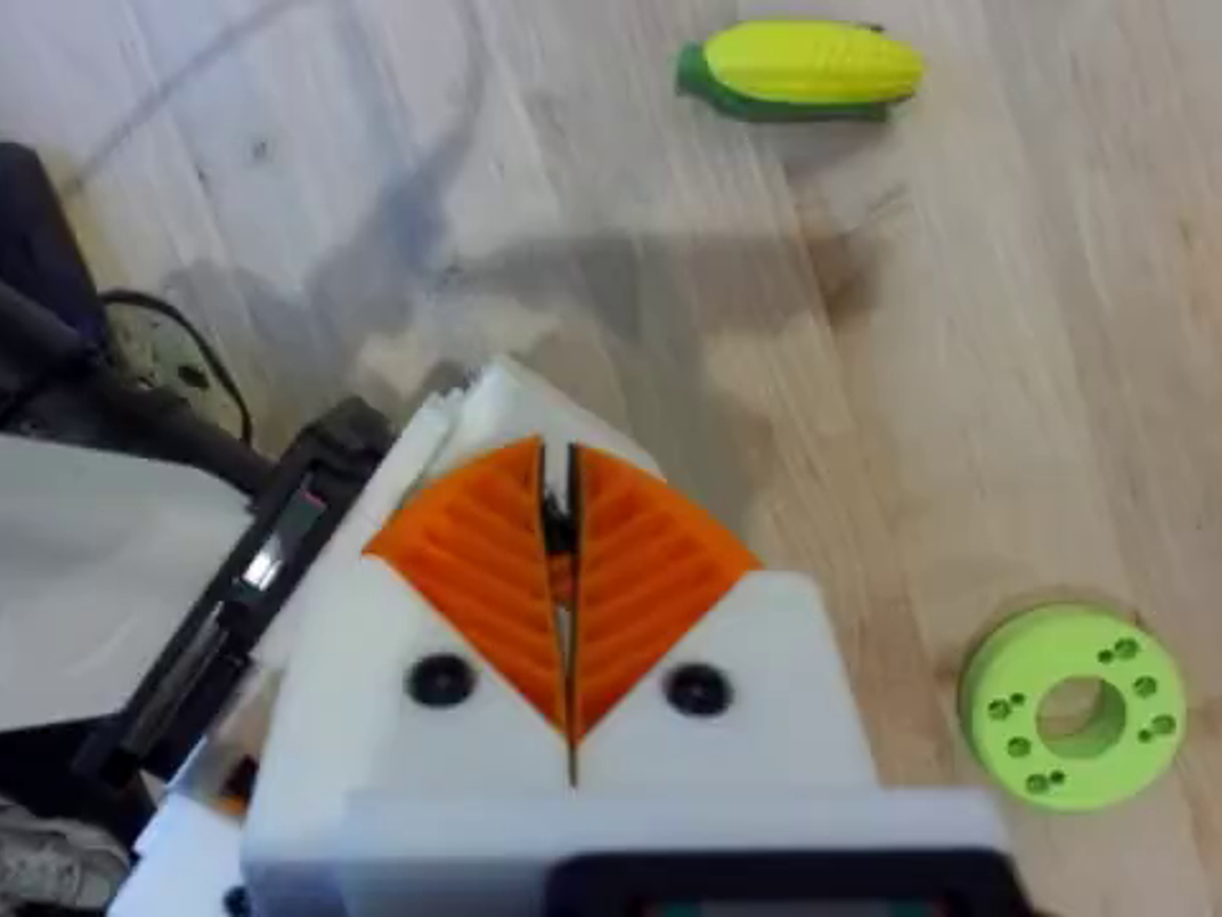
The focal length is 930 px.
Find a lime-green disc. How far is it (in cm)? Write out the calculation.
Pixel: (1080, 773)
Opposite edges: (961, 706), (1185, 706)
Apparent size = 1185 - 961 = 224 px
True size ≈ 9.1 cm
Distance from the camera = focal length × true size / apparent size = 930 × 9.1 / 224 = 37.8 cm
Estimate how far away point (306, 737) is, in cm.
12.5
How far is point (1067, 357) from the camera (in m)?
0.386
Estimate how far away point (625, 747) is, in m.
0.125
